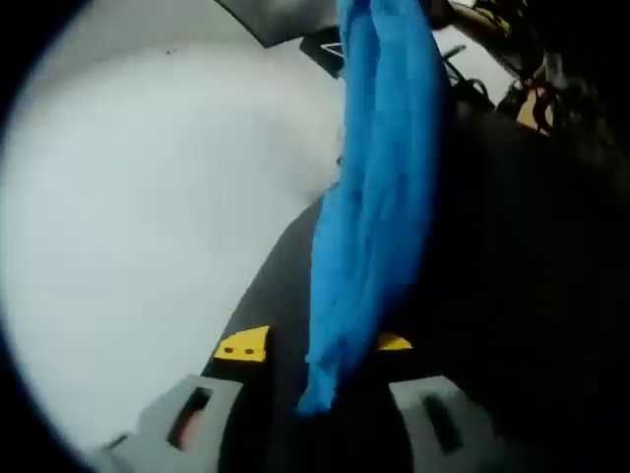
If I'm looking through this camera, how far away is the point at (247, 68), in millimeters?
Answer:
1159
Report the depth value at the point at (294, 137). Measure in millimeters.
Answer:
1131
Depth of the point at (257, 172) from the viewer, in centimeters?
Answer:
84.1
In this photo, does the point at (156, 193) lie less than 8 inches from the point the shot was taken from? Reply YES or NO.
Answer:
NO
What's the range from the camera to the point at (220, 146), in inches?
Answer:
29.8
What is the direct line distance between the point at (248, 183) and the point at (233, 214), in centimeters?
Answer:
16.7
